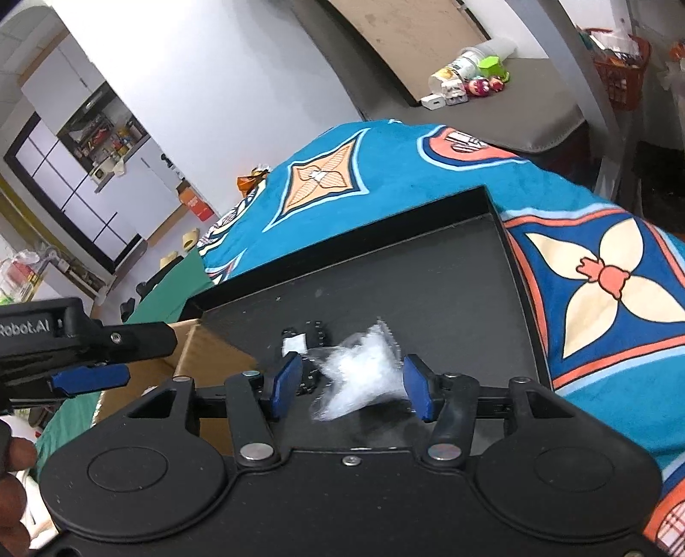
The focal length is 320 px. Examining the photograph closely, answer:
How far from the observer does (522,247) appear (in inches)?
9.14

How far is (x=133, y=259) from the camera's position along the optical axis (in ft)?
8.383

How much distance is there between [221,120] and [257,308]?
4.238ft

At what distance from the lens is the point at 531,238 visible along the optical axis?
230 millimetres

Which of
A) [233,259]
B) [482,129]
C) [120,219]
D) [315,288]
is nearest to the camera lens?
[315,288]

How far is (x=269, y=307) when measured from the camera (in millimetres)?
355

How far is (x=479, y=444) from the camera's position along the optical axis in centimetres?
16.9

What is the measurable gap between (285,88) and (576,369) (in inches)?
63.07

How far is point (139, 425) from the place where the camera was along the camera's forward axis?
5.6cm

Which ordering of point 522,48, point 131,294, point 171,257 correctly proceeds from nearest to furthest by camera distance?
point 522,48 → point 171,257 → point 131,294

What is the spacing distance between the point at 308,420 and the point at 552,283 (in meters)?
0.220

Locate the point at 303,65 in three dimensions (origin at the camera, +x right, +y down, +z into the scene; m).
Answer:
(-0.235, -1.070, 1.303)

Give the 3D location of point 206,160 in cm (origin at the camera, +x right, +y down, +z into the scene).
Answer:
(-69.0, -57.5, 132.9)

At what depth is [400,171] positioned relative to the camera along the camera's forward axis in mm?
397

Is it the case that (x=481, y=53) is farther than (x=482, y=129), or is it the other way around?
(x=481, y=53)

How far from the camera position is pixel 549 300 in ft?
0.659

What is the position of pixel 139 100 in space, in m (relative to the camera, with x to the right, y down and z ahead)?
(-0.949, -0.812, 1.020)

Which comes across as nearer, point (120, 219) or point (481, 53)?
point (481, 53)

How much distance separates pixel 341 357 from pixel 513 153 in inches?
13.14

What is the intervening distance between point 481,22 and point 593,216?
736 millimetres

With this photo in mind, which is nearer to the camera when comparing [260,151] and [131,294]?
[260,151]

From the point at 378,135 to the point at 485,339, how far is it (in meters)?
0.397

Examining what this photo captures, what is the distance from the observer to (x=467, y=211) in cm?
27.2
